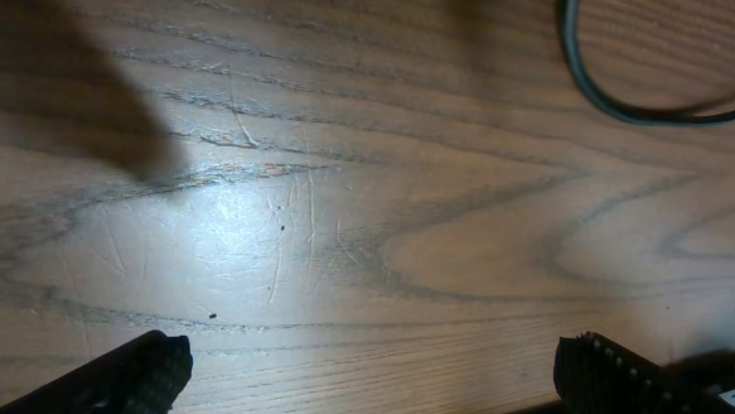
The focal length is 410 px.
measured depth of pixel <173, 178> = 11.5 centimetres
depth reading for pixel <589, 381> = 8.8 centimetres
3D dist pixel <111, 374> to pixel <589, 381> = 9.7 centimetres
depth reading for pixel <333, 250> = 15.0 centimetres
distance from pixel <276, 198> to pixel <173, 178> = 3.0 centimetres
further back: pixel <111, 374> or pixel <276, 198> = Pixel <276, 198>
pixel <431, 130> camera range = 13.5 centimetres
